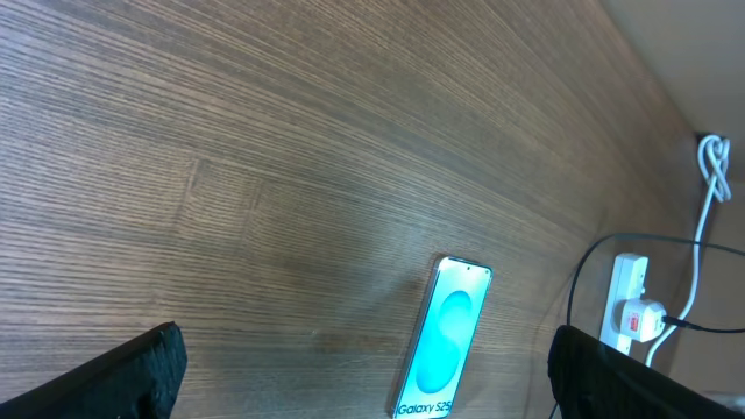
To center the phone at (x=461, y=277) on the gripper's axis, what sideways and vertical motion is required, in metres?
right: 0.077 m and down: 0.123 m
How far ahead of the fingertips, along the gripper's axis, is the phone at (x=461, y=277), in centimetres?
19.7 cm
